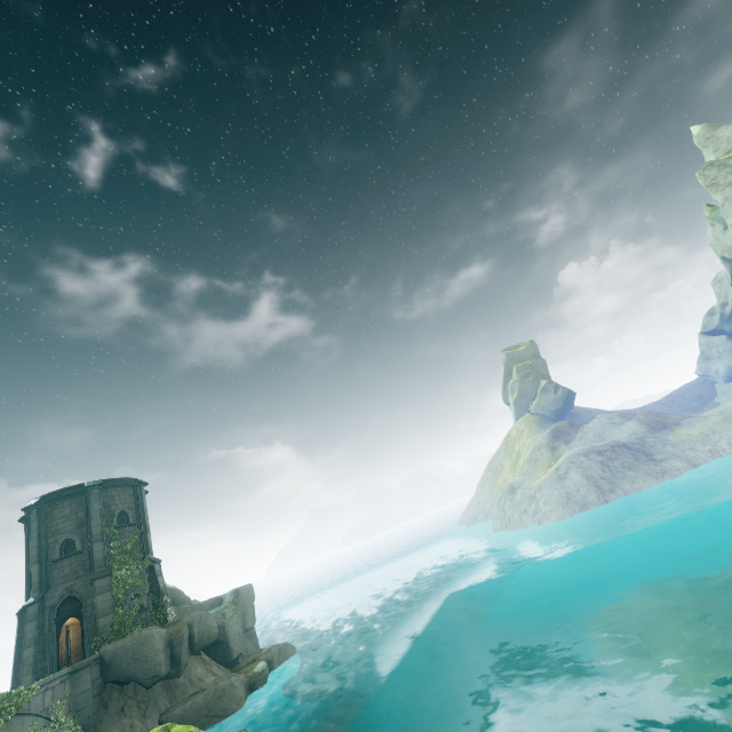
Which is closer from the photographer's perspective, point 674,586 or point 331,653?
point 674,586

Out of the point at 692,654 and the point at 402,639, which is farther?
the point at 402,639

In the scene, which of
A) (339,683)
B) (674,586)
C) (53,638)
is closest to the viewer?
(53,638)

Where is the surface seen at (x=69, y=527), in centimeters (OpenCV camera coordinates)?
(-1851, 1009, 2283)

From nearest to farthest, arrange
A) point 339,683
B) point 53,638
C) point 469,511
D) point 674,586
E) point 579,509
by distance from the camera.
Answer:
point 53,638
point 674,586
point 579,509
point 339,683
point 469,511

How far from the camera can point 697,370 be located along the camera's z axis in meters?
53.1

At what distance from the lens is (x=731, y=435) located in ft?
101

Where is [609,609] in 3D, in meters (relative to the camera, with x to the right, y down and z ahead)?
(15.88, 15.88, 23.91)

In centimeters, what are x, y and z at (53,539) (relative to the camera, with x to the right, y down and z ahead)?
(-1923, 1065, 2250)

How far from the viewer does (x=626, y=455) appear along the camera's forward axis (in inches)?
1346

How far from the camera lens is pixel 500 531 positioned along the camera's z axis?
132ft

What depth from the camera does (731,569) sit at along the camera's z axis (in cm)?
2105

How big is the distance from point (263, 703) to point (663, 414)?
46083mm

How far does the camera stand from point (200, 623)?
927 inches

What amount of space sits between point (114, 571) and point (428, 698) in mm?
23834

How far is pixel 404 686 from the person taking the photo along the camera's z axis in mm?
30375

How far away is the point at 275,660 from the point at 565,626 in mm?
19050

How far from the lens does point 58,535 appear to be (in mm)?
22578

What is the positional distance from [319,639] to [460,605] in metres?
34.5

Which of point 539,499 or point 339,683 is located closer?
point 539,499

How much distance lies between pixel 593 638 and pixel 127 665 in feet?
86.4

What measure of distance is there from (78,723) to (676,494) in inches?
1527

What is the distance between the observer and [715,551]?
72.7 feet
